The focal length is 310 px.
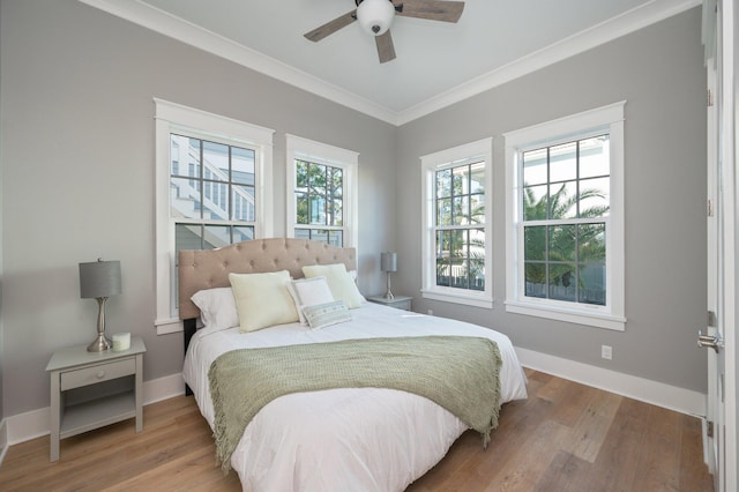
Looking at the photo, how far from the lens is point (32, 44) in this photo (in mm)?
2053

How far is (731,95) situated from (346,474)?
5.73ft

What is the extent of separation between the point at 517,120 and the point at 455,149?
0.74 metres

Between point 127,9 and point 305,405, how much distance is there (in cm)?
314

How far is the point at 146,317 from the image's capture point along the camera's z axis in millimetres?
2463

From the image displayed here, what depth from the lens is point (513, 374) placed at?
2.19 meters

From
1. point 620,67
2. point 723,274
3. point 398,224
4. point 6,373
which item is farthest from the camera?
point 398,224

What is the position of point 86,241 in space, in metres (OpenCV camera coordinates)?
(-2.05, -0.03, 2.22)

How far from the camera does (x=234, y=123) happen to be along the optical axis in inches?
115

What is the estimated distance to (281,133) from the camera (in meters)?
3.26

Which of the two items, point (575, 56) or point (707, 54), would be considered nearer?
point (707, 54)

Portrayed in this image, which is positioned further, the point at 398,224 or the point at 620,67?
the point at 398,224

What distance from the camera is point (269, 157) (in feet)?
10.3

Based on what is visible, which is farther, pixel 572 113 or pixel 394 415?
pixel 572 113

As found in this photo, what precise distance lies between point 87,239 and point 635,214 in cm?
425

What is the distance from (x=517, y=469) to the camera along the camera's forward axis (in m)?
1.72

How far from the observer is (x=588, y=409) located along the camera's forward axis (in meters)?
2.34

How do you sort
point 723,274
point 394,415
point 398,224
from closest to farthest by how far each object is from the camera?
point 723,274
point 394,415
point 398,224

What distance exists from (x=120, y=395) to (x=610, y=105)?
451 centimetres

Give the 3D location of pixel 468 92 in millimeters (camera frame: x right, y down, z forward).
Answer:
(1148, -1779, 3572)

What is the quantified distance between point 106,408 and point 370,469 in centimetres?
196

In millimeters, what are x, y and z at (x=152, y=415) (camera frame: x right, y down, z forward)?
(-1599, 1249, 2270)

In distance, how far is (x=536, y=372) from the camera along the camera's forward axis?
3.02 m
